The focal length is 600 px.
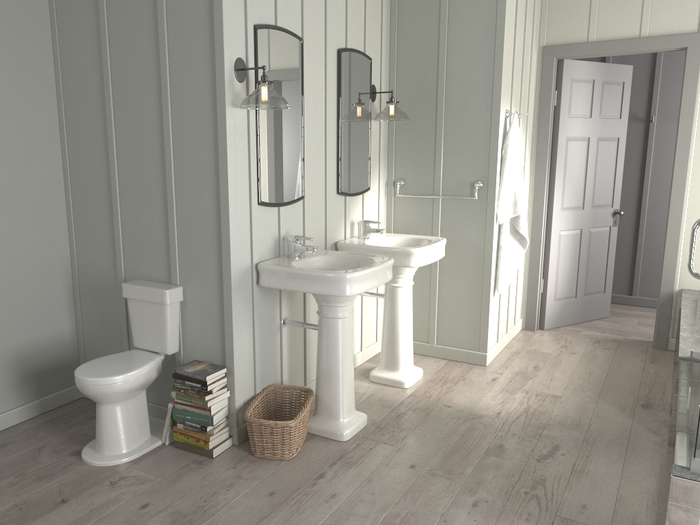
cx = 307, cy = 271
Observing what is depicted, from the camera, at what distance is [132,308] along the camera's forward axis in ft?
10.2

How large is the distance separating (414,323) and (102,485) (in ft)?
7.97

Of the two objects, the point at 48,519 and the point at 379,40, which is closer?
the point at 48,519

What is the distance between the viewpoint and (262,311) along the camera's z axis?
311cm

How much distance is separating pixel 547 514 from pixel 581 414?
1.08 m

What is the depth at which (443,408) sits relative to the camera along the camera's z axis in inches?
135

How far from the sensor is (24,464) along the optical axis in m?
2.85

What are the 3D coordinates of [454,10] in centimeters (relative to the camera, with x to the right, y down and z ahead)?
(93, -165, 382)

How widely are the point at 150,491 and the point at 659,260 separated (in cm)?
495

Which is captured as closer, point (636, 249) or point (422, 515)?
point (422, 515)

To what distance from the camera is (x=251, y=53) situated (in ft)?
9.20

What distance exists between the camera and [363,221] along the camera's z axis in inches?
150

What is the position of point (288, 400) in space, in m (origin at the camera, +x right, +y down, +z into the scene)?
(-0.10, 0.69, 3.23)

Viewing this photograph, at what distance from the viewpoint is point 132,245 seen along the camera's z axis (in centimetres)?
319

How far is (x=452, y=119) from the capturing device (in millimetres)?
3949

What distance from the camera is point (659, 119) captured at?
17.4 feet

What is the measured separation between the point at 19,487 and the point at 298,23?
8.49 feet

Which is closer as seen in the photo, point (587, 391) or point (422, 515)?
point (422, 515)

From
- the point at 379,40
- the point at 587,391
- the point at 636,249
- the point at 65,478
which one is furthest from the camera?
the point at 636,249

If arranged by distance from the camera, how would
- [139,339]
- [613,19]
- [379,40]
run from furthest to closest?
1. [613,19]
2. [379,40]
3. [139,339]

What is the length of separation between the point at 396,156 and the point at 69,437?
2.70 meters

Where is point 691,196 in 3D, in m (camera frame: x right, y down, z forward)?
(2.66, -0.52, 4.19)

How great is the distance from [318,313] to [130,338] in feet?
3.52
